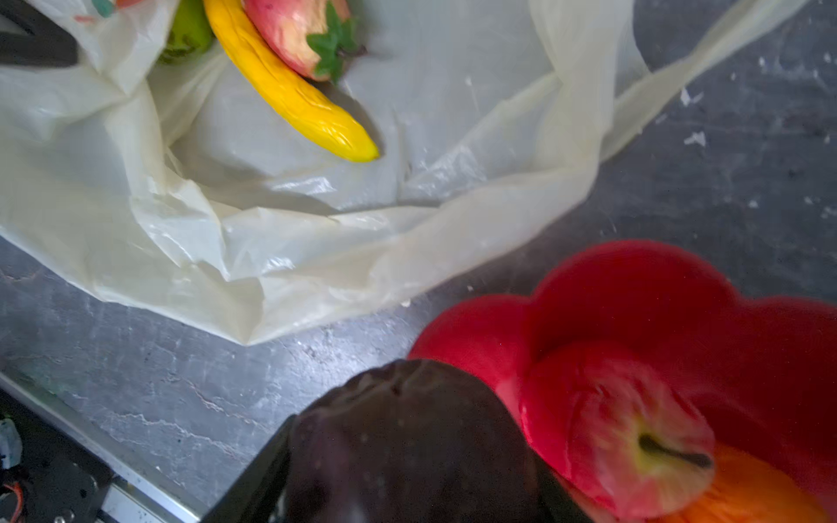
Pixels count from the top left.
To be in the horizontal centre of the wrist-camera image, the bag at pixel 170,197 would need to be nudged to the right.
the yellow banana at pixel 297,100 is the destination; in depth from the camera, the red apple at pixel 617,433 goes farther
Which way the bag at pixel 170,197 moves to reach the red apple, left or right in the image: right.
Compared with the bag at pixel 170,197, the yellow banana sits to the right in the photo.
